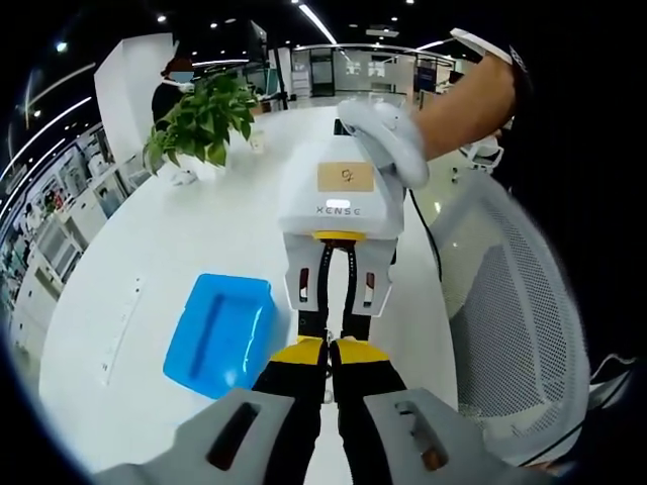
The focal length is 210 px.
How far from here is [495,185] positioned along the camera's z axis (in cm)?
25.0

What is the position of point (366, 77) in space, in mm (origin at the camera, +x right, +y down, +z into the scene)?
(1077, -4715, 4622)

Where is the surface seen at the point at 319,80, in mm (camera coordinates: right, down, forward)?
(-251, -4882, 5006)

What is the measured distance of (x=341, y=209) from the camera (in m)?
0.092

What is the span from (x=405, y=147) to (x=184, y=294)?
39.7cm

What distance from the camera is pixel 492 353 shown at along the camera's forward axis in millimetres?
191

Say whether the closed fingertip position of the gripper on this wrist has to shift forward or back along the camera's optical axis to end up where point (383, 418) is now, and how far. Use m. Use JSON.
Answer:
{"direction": "back", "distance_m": 0.073}

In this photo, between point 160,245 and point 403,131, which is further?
point 160,245

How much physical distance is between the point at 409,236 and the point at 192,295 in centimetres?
38.3

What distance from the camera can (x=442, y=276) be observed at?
350 millimetres

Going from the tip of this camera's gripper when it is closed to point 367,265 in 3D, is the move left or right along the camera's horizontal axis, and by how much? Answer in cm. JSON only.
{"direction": "right", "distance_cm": 2.5}

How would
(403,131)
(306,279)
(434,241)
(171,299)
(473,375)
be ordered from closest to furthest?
(403,131) → (306,279) → (473,375) → (171,299) → (434,241)

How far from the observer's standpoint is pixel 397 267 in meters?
0.339

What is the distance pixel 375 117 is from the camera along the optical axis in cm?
8.8

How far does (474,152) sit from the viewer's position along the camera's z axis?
151.2cm

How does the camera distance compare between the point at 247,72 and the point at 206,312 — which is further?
the point at 247,72

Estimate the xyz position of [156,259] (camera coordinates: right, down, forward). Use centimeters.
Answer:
(-40.2, 3.6, 37.9)

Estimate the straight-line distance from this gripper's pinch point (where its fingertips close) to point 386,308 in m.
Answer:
0.194

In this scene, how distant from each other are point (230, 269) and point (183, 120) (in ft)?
1.506

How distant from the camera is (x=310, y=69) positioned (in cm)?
474.3

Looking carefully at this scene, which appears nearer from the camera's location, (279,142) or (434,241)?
(434,241)

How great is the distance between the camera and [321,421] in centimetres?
18.4

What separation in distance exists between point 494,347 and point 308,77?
7.052 meters

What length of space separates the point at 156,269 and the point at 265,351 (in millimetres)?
327

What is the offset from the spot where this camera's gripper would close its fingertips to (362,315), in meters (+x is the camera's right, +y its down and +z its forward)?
(0.023, -0.003, 0.041)

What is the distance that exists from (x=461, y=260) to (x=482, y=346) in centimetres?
15.7

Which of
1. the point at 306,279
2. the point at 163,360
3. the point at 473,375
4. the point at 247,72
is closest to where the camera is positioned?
the point at 306,279
